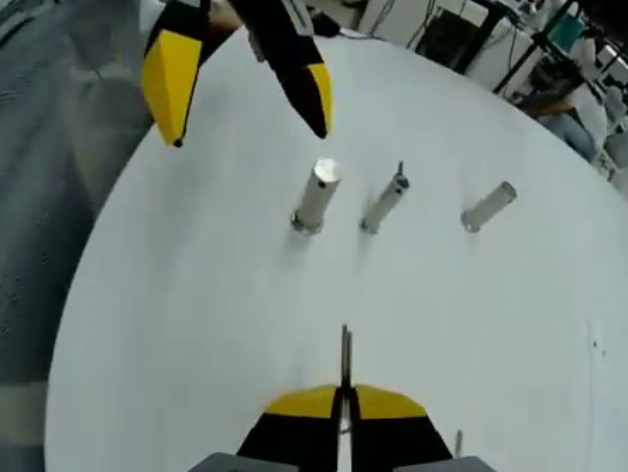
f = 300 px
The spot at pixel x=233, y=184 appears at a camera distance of 23.8 centimeters.
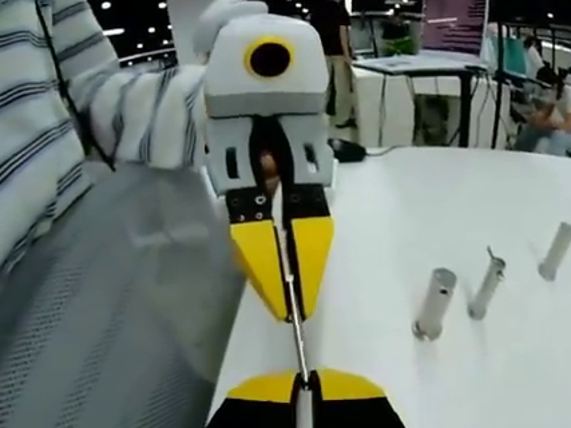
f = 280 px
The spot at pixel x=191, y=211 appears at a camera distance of 29.9 centimeters.
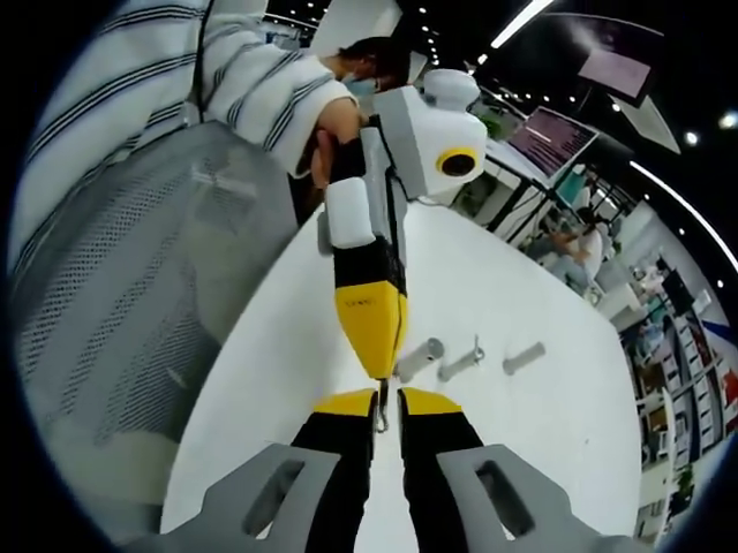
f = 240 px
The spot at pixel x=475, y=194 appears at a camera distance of 208.7 centimeters.
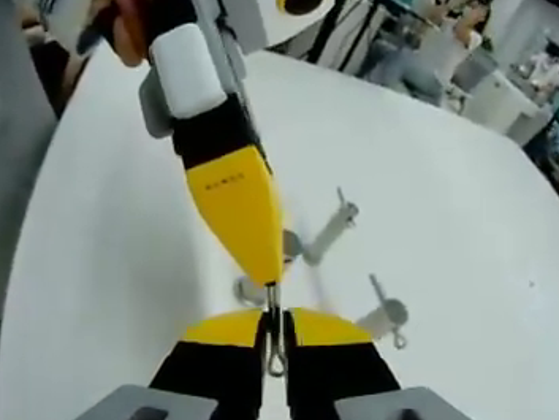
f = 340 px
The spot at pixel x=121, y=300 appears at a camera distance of 18.6 centimeters.
